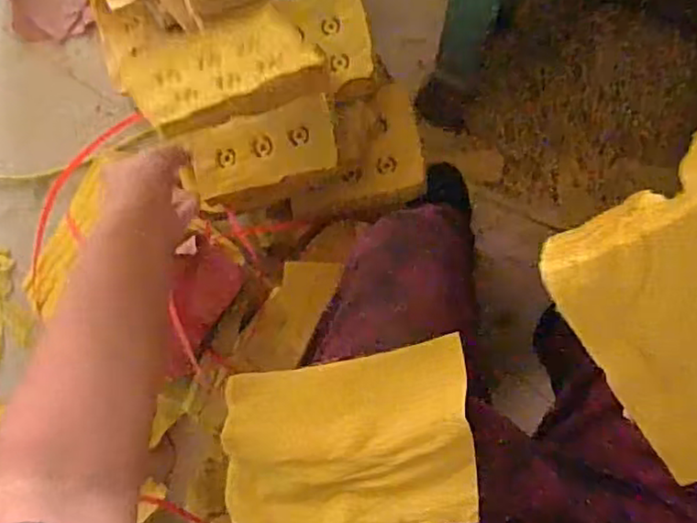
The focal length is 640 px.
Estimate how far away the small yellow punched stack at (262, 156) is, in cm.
82.0
